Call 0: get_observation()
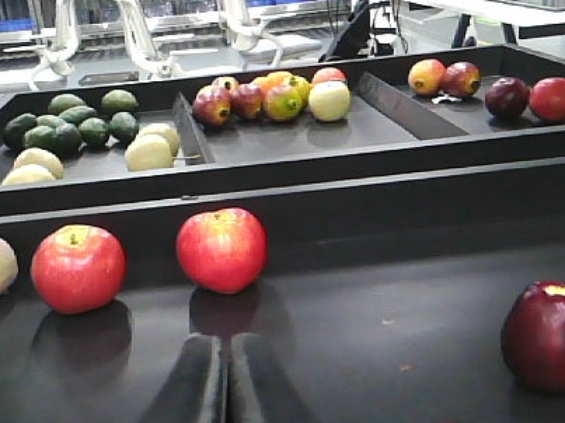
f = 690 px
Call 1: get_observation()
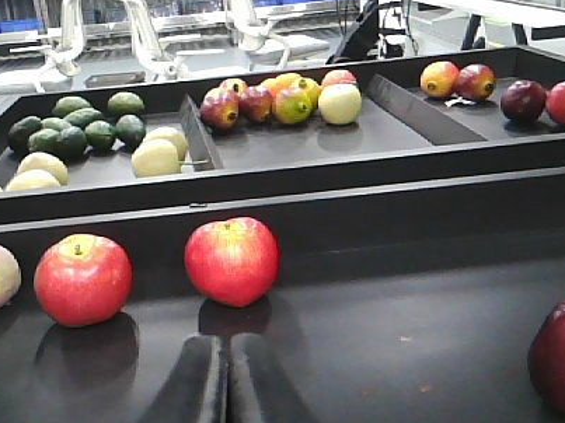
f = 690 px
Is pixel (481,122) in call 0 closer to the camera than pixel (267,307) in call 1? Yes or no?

No.

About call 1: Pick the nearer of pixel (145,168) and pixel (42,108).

Pixel (145,168).

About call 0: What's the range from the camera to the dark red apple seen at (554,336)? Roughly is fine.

21 inches.

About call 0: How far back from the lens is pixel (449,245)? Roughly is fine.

33 inches.

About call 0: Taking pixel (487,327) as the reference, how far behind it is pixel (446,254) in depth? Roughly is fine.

6 inches.

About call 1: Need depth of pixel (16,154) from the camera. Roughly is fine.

51 inches.

